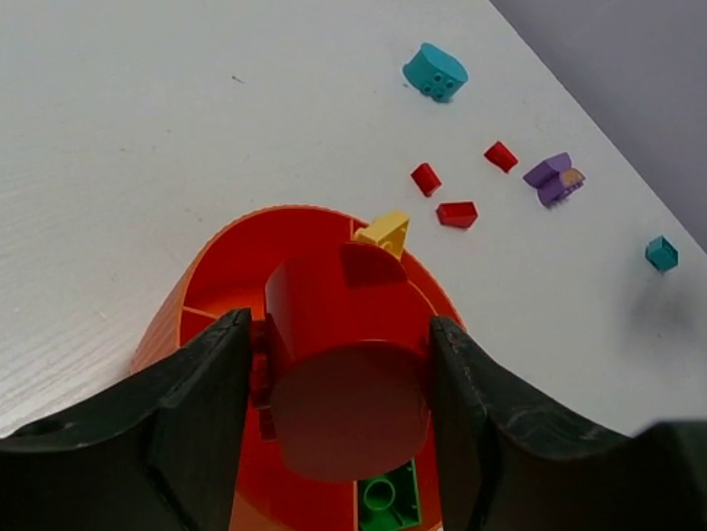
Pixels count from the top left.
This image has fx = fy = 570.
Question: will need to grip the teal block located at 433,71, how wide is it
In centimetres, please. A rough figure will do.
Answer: 5 centimeters

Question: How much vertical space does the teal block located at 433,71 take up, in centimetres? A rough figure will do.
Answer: 3 centimeters

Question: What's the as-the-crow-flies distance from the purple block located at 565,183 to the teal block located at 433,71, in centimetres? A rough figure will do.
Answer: 18 centimeters

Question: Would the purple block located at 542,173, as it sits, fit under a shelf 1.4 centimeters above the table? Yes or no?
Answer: No

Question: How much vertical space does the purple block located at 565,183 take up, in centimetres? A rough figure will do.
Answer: 3 centimeters

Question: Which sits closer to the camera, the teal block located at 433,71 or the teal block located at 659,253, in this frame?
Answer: The teal block located at 433,71

